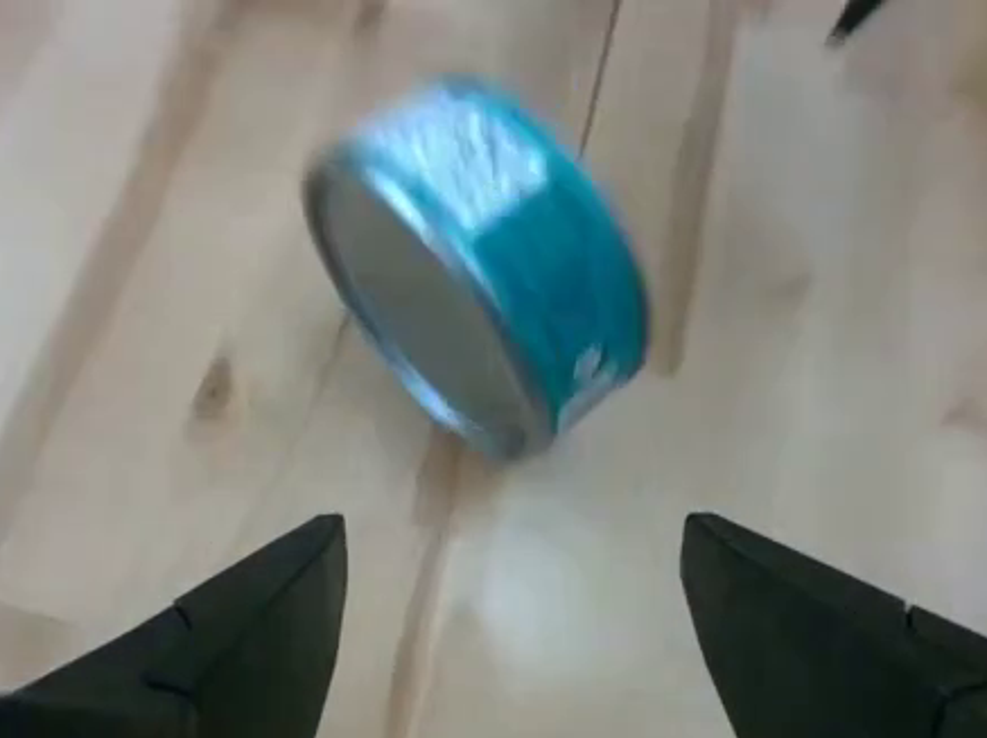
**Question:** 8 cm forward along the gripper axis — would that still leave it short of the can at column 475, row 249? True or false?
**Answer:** false

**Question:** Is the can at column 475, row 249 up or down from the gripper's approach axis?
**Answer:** up

